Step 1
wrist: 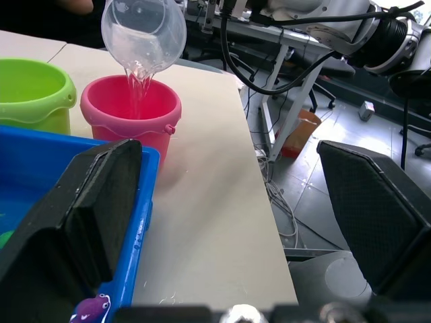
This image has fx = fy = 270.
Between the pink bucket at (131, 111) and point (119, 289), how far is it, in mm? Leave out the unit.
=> 232
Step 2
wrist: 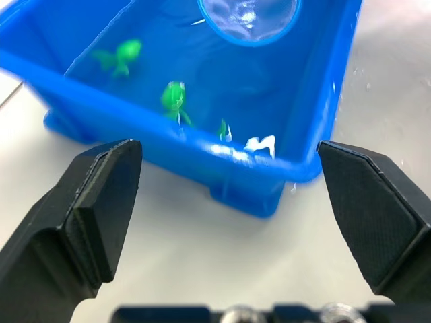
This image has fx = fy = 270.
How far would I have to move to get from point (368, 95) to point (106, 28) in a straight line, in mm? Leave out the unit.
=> 246
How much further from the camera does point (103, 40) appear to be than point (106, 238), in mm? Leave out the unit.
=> 146
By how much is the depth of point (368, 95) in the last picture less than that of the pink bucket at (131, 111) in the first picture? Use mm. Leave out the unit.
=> 77
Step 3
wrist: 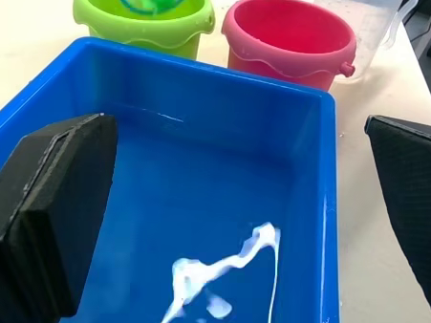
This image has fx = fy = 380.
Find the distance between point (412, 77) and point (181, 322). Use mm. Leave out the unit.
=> 425
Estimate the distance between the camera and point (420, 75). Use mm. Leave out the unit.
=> 474
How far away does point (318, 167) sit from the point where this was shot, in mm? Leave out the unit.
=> 218
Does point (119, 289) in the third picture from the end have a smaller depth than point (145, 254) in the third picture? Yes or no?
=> Yes
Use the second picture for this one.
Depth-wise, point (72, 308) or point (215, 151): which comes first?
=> point (72, 308)
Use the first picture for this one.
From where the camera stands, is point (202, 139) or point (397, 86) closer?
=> point (397, 86)
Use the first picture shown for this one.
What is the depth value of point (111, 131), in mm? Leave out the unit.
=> 264
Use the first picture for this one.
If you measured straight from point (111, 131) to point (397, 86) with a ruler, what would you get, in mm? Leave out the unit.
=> 352
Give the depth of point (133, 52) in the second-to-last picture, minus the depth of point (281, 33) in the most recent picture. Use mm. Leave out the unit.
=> -143
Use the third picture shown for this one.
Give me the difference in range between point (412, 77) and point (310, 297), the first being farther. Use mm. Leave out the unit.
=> 302
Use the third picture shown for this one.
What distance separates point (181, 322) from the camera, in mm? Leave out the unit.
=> 205
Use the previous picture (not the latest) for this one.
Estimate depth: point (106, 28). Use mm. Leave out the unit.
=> 209
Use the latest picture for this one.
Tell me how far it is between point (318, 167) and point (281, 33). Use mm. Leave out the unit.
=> 196
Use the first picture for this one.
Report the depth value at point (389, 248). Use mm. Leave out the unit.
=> 63
